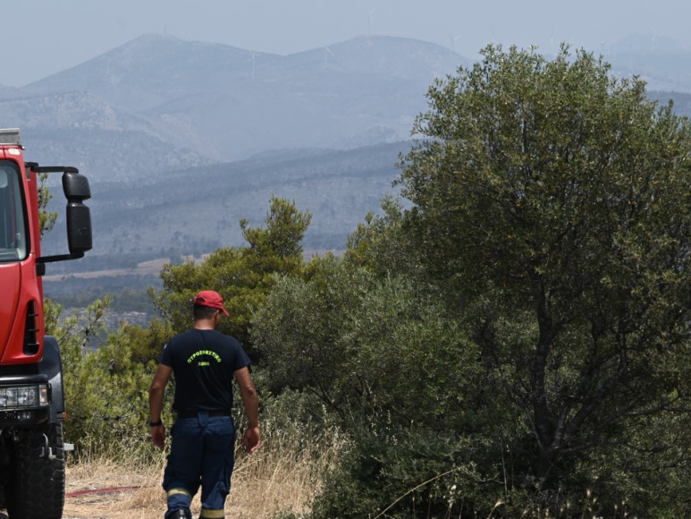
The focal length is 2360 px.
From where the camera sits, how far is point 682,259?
26303mm

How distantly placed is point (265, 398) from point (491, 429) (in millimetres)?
26424

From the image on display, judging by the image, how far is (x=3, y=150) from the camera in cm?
1847

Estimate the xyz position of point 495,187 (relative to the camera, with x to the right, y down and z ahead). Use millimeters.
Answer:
(1727, -828, 27193)

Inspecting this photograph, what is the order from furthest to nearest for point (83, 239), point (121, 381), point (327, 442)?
point (121, 381), point (327, 442), point (83, 239)

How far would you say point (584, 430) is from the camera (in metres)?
29.5

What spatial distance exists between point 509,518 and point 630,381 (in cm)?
350

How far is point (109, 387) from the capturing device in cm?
4123

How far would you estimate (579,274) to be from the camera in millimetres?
27506

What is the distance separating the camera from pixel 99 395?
39.8 metres

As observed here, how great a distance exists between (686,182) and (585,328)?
2824mm

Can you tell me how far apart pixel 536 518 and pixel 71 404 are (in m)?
15.4

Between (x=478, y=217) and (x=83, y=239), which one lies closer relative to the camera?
(x=83, y=239)

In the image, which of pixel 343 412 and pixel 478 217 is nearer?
pixel 478 217

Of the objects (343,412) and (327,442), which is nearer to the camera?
(327,442)

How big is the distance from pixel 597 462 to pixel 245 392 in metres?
14.5

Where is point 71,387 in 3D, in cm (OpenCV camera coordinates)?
(-455, 214, 3913)

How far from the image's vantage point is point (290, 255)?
78356mm

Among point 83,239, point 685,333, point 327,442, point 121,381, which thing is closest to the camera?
point 83,239

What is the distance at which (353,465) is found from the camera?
2548 centimetres

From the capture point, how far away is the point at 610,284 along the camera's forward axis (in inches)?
1038

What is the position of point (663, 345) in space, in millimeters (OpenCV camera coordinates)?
(3505, 951, 26108)

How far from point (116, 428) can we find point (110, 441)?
2189mm
